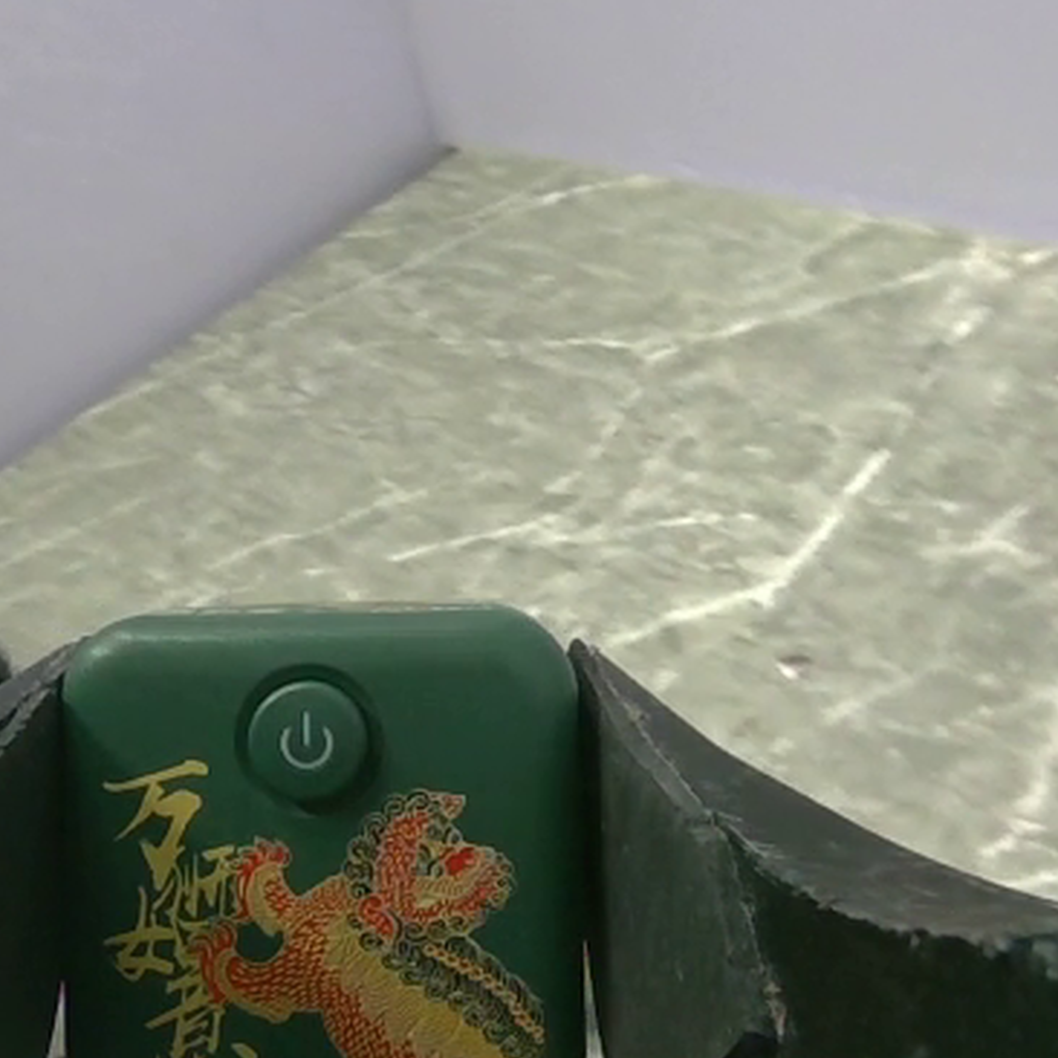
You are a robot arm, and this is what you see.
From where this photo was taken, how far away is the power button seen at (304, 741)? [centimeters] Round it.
12
